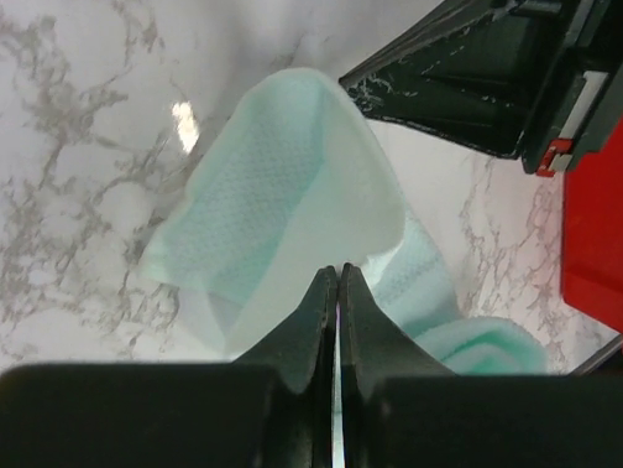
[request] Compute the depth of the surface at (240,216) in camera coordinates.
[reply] 22.6cm
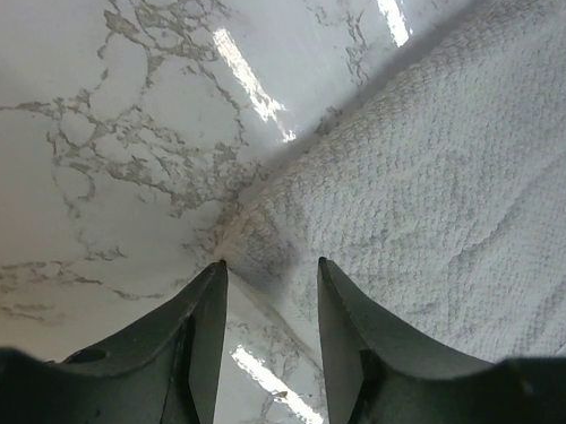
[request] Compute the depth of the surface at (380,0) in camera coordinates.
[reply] 15.3cm
